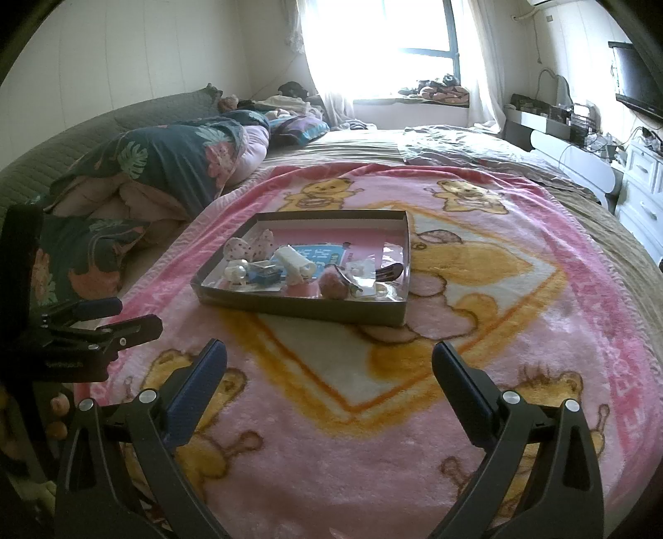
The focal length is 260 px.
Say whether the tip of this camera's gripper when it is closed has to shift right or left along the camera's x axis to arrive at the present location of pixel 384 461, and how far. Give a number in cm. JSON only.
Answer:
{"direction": "right", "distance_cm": 4.4}

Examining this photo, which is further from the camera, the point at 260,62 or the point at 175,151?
the point at 260,62

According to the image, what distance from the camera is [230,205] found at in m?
0.637

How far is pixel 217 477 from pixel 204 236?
1.692 feet

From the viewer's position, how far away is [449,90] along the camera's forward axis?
2006 mm

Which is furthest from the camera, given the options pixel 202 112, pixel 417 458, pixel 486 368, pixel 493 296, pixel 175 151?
pixel 202 112

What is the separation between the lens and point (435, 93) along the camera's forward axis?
2080 millimetres

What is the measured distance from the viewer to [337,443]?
7.04 inches

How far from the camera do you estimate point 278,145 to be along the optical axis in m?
1.256

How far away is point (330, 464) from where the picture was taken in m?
0.164

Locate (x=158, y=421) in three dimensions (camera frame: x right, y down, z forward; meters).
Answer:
(-0.055, 0.048, 0.058)

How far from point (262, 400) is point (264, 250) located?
23.8cm

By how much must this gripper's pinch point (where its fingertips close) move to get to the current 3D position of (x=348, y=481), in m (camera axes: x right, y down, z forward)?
(0.014, 0.128, 0.022)

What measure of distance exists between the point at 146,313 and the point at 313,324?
304 mm

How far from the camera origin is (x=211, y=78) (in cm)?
171.7

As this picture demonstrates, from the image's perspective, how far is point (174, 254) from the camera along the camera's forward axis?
49.8 cm

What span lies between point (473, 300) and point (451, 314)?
0.041 meters

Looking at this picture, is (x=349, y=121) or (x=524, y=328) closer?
(x=524, y=328)

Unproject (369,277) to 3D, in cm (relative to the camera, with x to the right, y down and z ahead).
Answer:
(4.9, 0.6, 30.9)

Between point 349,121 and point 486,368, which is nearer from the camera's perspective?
point 486,368

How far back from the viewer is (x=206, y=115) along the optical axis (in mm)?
1559

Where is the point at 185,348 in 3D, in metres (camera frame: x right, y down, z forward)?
(-0.188, 0.099, 0.284)

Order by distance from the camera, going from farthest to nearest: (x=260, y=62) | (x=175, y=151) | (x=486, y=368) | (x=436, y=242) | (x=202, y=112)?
(x=260, y=62), (x=202, y=112), (x=175, y=151), (x=436, y=242), (x=486, y=368)

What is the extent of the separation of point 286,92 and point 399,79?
1311mm

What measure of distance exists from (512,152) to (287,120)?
1269mm

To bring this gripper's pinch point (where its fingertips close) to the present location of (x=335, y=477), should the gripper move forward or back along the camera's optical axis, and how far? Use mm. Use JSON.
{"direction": "forward", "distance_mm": 25}

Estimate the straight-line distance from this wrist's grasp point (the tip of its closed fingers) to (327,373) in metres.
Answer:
0.130
